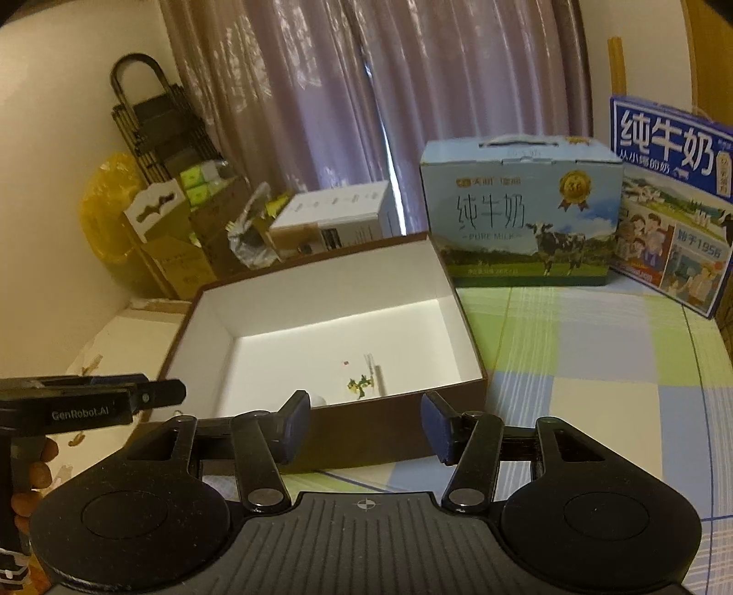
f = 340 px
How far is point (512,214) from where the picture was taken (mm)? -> About 408 mm.
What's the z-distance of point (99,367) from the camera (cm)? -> About 109 cm.
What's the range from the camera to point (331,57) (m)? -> About 1.13 m.
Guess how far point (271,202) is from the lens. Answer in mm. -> About 1134 mm.
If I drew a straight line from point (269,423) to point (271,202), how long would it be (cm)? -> About 117 cm.
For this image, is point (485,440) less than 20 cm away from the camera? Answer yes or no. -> Yes.
